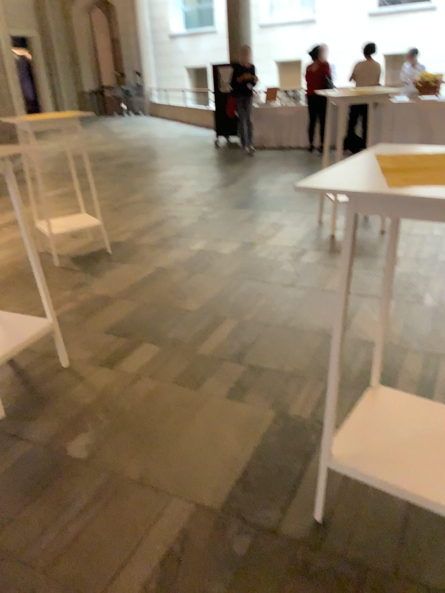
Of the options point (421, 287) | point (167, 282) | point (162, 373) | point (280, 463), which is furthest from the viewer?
point (167, 282)

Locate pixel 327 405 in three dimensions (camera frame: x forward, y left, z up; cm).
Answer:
(224, -47, -50)

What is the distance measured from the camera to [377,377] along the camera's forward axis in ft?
6.98

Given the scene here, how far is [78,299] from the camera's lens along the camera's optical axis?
3578 mm

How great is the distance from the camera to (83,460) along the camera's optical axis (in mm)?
2068

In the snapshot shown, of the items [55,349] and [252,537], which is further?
[55,349]

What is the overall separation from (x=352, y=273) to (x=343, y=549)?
2287mm

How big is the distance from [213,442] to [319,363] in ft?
2.59

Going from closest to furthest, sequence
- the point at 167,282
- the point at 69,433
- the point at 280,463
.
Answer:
the point at 280,463
the point at 69,433
the point at 167,282

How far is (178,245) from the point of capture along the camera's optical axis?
4508mm

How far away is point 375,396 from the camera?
1860 millimetres

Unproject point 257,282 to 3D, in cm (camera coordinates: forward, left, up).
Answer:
(363, -25, 9)

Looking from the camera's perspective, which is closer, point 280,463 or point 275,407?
point 280,463

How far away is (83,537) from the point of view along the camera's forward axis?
1726 mm

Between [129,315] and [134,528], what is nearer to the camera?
[134,528]

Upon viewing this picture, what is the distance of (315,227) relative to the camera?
15.5ft

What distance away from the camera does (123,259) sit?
4262 millimetres

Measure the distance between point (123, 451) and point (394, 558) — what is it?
1.12 meters

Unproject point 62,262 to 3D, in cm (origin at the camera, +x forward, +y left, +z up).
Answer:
(428, 140, 29)

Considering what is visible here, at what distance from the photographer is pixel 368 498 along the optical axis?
181 cm

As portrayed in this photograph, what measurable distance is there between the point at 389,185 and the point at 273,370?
4.97ft

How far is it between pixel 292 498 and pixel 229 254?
263cm

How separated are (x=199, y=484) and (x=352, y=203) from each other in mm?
1253
